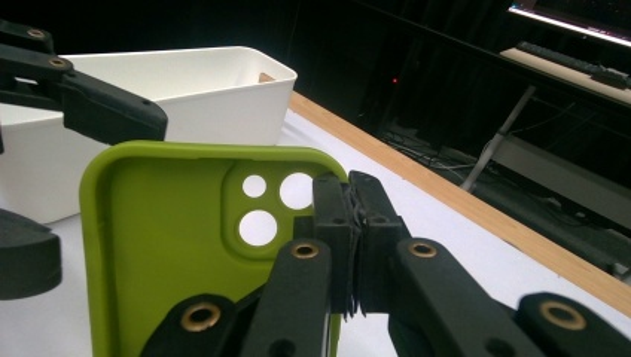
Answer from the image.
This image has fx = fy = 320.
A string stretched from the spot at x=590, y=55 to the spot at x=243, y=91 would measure 157.7 cm.
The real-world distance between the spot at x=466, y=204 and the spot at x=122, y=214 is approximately 45.1 cm.
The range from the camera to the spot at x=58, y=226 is 25.2 cm.
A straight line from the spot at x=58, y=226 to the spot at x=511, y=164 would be 177.6 cm long.
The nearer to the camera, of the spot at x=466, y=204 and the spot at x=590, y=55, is the spot at x=466, y=204.
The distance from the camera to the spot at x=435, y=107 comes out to 204.5 cm.
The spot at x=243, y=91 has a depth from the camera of 31.1 cm.
